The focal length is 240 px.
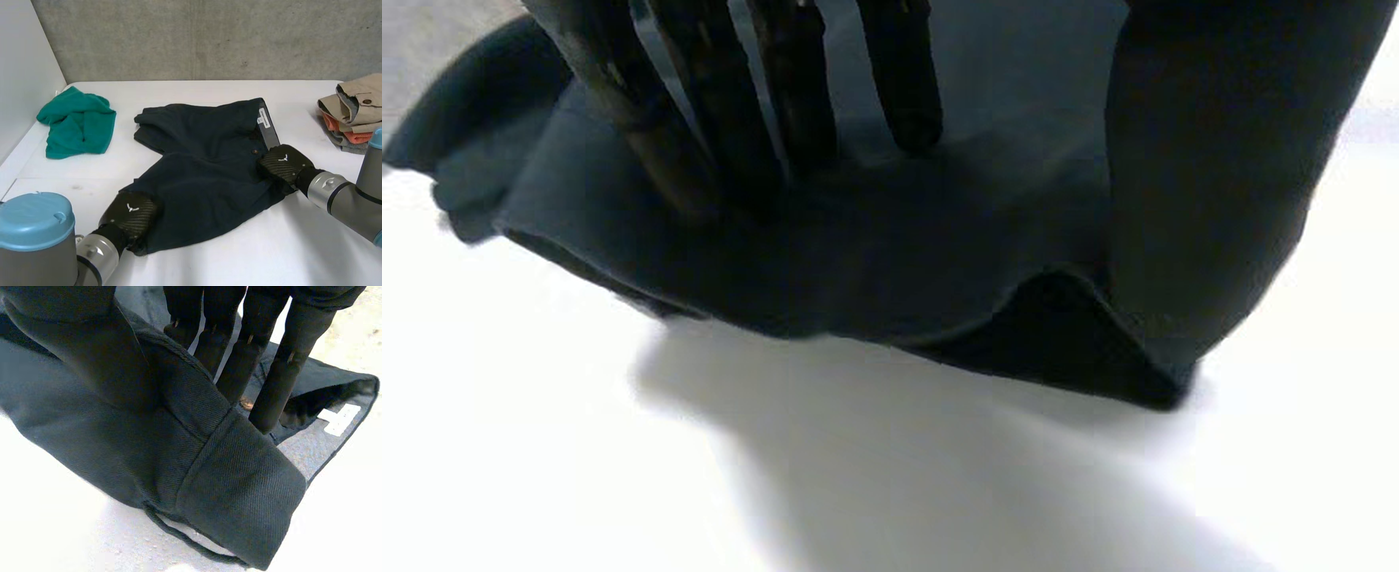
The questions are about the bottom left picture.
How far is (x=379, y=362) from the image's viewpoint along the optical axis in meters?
0.504

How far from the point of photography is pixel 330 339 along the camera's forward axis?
1.852ft

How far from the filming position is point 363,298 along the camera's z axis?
508 millimetres

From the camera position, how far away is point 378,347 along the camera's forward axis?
0.503 metres

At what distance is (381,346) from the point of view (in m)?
0.499
